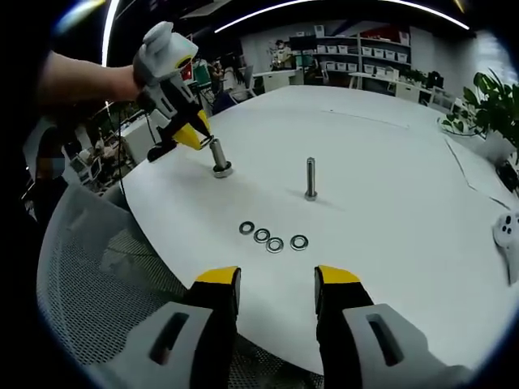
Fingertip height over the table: 4.3 cm
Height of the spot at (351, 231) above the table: 0.0 cm
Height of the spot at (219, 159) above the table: 3.5 cm
